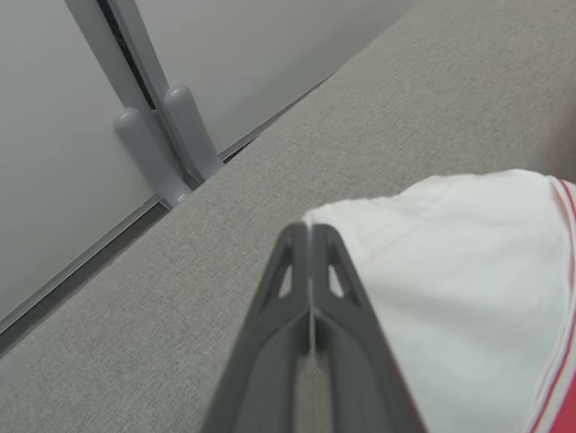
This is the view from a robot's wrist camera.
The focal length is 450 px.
(1) Between the point at (415, 133) and the point at (89, 45), which is at greater depth?
Solution: The point at (89, 45)
(2) From the camera's point of view, is the point at (237, 259) or the point at (225, 141) farther away?
Solution: The point at (225, 141)
(3) distance from camera to the point at (365, 111)?
Solution: 0.367 meters
(4) Distance between the point at (415, 133) and the point at (89, 45) please
Solution: 0.363 meters
(5) If you measured straight from the point at (237, 259) to the point at (94, 186) with a ruler, what would you get?
Solution: 0.375 meters
(6) the depth at the point at (342, 109)?
Solution: 0.375 meters
